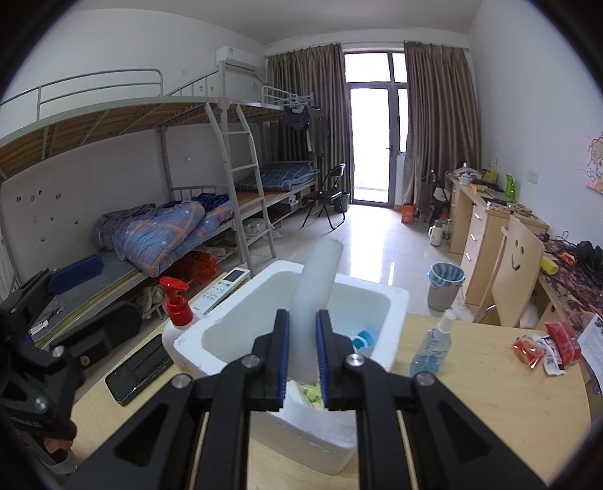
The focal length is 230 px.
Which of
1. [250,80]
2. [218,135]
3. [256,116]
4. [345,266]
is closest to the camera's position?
[218,135]

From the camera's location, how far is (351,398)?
0.215ft

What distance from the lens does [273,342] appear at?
0.295 feet

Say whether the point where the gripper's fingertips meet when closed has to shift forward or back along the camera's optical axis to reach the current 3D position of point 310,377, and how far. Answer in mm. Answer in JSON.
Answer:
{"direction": "back", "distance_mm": 19}

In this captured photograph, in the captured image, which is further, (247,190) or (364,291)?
(247,190)

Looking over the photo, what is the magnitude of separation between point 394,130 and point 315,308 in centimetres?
361.8

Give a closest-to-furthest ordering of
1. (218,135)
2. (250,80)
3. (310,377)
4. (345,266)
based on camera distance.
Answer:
(310,377) → (218,135) → (345,266) → (250,80)

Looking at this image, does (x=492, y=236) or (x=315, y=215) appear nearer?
(x=492, y=236)

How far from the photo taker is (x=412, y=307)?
1465mm

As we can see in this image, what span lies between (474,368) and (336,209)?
3107mm

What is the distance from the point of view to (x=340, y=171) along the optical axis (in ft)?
8.289

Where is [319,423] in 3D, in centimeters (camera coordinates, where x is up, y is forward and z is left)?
(-10.2, 11.5, -1.1)

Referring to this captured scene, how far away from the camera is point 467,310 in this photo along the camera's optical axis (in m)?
1.336

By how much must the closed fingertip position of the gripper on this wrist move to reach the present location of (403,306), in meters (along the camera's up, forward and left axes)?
(-0.012, 0.078, -0.098)

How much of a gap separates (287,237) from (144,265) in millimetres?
1692

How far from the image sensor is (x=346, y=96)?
282.8cm

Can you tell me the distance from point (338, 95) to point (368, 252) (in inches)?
97.39

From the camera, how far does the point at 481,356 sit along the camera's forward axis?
285 mm

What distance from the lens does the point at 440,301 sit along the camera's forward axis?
4.422 feet

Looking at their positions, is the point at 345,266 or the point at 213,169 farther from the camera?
the point at 213,169

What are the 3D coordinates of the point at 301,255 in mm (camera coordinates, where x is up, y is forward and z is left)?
(14, 2199, 3)

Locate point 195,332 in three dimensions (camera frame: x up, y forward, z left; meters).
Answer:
(-0.069, 0.188, 0.098)

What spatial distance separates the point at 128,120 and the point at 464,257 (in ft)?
9.346

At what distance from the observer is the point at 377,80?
8.537 ft

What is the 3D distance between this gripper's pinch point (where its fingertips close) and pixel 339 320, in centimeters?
15.7

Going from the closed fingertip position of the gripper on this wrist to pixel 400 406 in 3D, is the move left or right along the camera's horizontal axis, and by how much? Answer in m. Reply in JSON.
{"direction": "right", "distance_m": 0.033}

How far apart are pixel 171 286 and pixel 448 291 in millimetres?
1545
